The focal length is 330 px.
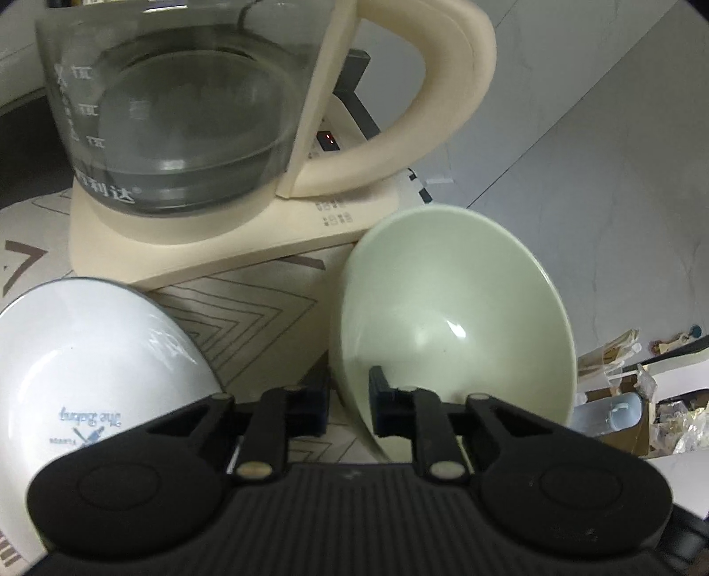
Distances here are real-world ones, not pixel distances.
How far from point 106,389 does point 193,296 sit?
0.08 meters

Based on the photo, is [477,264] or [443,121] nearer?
[443,121]

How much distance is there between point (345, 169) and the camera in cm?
16.9

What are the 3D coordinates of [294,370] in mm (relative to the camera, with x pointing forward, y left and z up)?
(187, 33, -43)

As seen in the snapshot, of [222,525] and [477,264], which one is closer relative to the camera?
[222,525]

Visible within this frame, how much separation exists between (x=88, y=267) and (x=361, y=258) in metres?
0.15

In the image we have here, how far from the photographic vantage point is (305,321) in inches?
7.91

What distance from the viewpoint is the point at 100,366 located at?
0.14 m

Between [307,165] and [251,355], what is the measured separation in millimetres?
113

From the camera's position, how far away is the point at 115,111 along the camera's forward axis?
0.261ft

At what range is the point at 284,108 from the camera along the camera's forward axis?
121 millimetres

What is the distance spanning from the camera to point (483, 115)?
0.49 metres

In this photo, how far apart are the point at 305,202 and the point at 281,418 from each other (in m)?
0.15

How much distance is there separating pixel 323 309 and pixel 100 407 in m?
0.15

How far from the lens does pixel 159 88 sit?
3.18 inches

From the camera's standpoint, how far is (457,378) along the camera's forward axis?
19.8cm

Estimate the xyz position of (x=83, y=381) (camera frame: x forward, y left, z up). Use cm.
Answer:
(13.4, 14.9, -4.8)

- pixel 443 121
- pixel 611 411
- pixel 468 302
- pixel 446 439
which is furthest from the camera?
pixel 611 411

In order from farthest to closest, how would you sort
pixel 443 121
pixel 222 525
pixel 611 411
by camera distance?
pixel 611 411 > pixel 443 121 > pixel 222 525

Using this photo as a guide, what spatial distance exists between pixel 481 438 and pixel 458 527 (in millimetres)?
41

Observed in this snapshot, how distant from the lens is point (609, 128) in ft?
1.56

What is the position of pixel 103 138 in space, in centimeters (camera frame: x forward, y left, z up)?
(8.7, 9.3, 5.9)

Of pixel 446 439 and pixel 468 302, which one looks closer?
pixel 446 439
